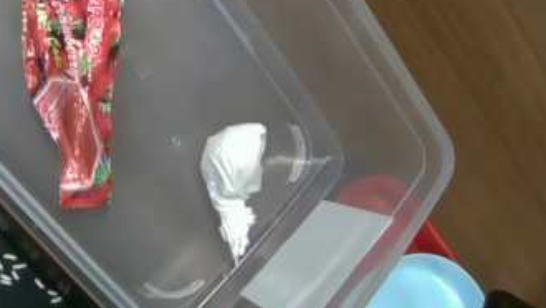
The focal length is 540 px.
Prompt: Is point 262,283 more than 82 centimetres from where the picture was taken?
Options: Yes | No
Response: No

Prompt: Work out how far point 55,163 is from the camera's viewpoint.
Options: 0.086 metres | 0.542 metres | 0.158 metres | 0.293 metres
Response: 0.293 metres

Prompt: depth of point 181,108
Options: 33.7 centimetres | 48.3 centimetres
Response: 33.7 centimetres

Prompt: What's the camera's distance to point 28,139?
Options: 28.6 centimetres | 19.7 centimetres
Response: 28.6 centimetres

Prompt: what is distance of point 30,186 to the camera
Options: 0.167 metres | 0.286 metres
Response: 0.286 metres

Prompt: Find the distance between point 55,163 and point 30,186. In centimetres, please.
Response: 1.8 centimetres

